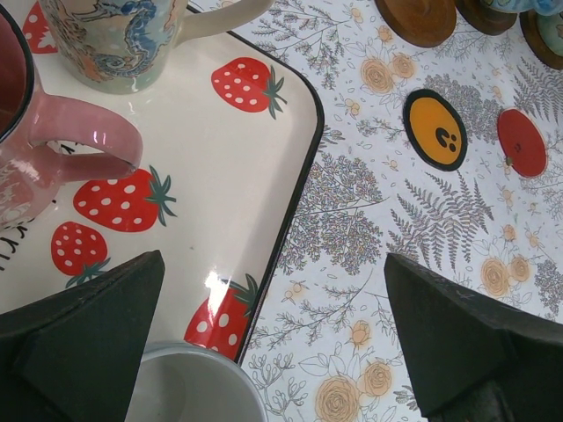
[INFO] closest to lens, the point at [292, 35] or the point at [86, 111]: point at [86, 111]
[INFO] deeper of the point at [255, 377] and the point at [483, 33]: point at [483, 33]
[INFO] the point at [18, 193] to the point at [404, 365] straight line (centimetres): 30.4
